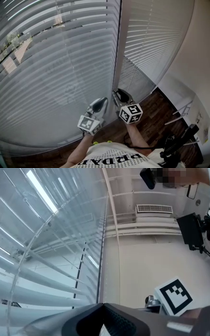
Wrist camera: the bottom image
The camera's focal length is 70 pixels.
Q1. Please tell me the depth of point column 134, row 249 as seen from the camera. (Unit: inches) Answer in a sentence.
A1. Along the camera's viewing axis, point column 134, row 249 is 87.1 in out.

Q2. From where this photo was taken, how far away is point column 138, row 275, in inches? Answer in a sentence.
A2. From the viewpoint of this photo, point column 138, row 275 is 68.1 in away.

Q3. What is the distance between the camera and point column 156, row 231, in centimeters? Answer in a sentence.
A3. Point column 156, row 231 has a depth from the camera of 199.4 cm.

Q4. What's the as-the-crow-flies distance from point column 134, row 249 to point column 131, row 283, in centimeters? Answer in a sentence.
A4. The direct distance between point column 134, row 249 and point column 131, row 283 works out to 107.6 cm.

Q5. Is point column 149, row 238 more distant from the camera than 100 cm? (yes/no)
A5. yes

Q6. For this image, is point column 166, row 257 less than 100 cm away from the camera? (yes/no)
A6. no

